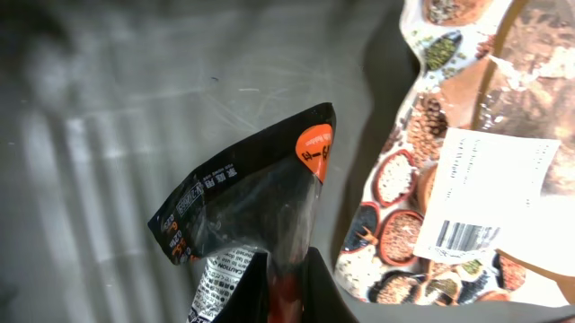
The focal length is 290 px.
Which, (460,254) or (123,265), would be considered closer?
(460,254)

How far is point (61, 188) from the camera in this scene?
0.440ft

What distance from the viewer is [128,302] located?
143mm

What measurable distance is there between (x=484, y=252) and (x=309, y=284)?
84mm

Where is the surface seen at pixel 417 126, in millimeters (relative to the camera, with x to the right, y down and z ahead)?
(48, -13, 107)

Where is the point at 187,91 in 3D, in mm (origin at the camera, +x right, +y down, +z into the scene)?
(-47, -33, 137)

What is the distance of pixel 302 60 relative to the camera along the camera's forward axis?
0.14 meters

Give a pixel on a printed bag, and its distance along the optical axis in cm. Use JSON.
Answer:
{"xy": [467, 135], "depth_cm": 10.0}

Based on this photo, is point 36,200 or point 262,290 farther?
point 36,200

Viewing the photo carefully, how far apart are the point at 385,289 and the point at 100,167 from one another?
140 mm

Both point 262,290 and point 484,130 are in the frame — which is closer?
point 262,290

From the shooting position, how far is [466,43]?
99 mm

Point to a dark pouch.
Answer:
(260, 197)

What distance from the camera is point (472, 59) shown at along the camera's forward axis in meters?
0.10

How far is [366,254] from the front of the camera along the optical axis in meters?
0.12

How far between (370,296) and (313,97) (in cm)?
9.4

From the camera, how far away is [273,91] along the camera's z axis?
0.461ft

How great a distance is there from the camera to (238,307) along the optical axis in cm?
6.0

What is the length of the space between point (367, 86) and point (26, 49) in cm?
15.6
